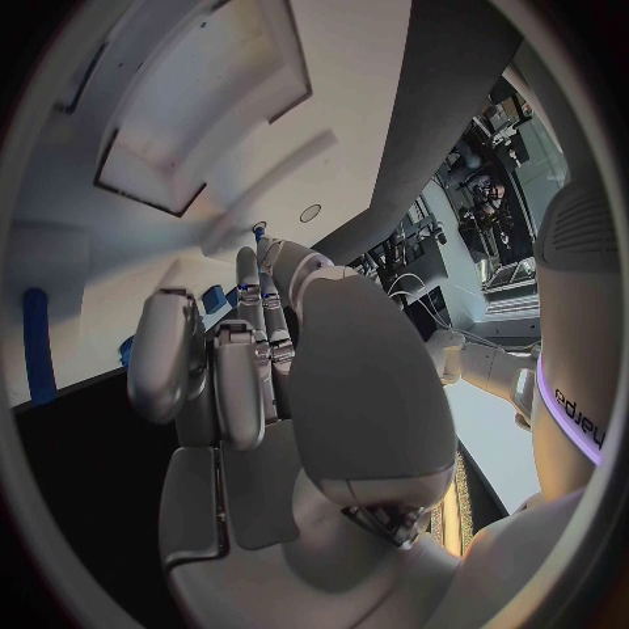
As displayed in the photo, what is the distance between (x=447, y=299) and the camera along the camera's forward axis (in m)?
2.442

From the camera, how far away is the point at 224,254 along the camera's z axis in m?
0.134

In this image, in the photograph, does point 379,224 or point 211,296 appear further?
point 379,224

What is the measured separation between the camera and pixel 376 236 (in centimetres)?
48.4

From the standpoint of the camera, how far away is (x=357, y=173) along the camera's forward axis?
0.144 m

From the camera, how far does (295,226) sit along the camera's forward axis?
16.4 cm

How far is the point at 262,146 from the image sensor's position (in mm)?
75

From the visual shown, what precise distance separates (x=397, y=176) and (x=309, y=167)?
169 mm

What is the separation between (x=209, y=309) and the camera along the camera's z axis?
0.164m

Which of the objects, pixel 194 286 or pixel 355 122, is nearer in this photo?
pixel 355 122

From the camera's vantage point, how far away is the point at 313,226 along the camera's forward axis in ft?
0.622

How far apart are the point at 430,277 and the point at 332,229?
1427mm

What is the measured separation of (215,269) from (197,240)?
0.145ft

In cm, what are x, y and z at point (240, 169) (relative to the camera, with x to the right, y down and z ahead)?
(-3.8, -6.3, 8.0)

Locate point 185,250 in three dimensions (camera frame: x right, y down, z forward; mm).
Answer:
(-89, -36, 105)

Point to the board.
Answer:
(76, 311)

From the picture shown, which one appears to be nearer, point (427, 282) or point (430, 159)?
point (430, 159)

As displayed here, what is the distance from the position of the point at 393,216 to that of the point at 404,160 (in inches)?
9.46
